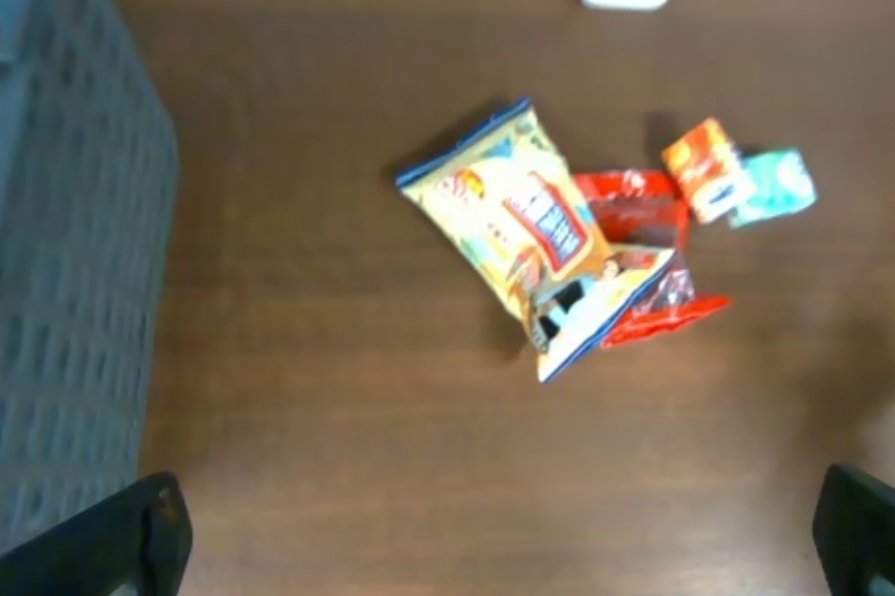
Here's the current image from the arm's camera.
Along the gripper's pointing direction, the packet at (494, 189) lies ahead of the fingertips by 42 cm.
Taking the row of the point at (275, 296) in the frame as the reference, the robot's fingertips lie below it.
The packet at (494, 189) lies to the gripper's left.
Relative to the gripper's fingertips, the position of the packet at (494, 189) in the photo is higher.
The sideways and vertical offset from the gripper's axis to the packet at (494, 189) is 1 cm left and 9 cm down.
